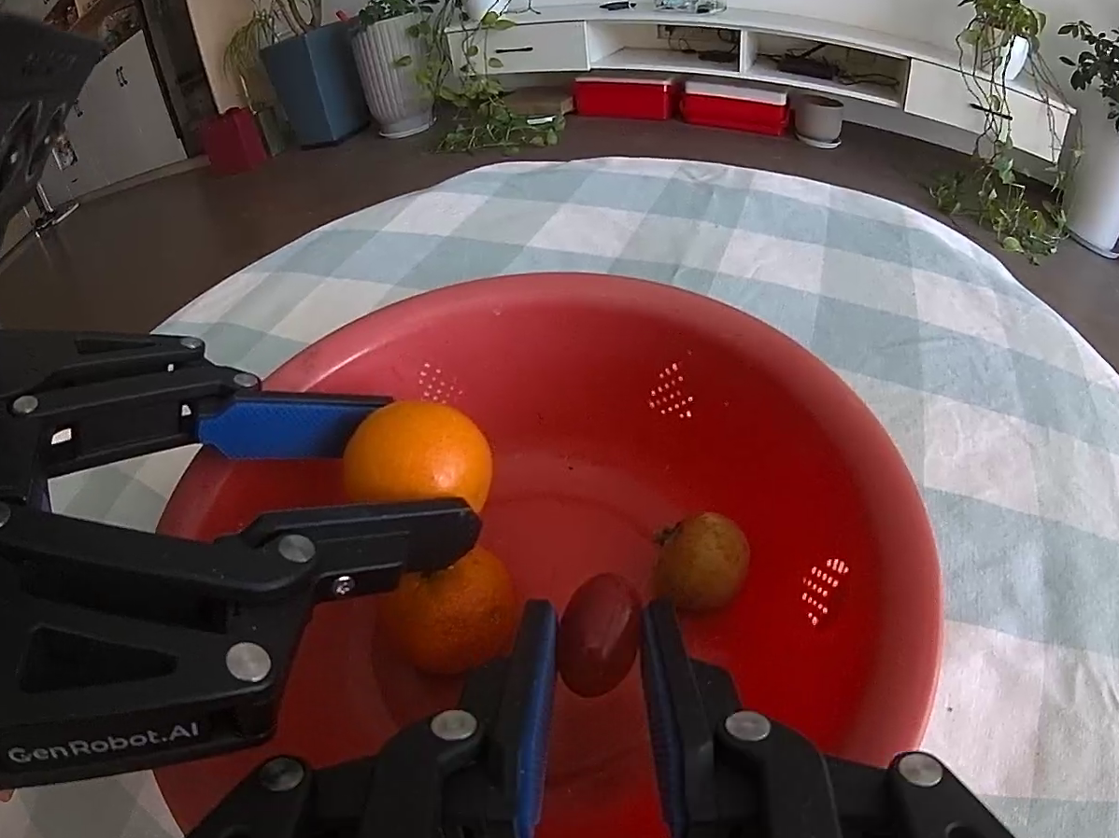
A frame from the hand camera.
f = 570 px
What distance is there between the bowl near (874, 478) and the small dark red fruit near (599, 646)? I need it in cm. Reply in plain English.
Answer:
The actual distance between the bowl near (874, 478) and the small dark red fruit near (599, 646) is close to 7.5 centimetres.
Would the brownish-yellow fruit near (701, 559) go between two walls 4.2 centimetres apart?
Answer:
yes
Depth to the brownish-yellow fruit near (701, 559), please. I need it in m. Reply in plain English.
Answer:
In this image, the depth of the brownish-yellow fruit near (701, 559) is roughly 0.149 metres.
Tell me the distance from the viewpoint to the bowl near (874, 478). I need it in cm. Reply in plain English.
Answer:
The bowl near (874, 478) appears at a camera distance of 12.5 centimetres.
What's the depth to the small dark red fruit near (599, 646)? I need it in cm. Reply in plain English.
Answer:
The camera sees the small dark red fruit near (599, 646) at a depth of 11.4 centimetres.
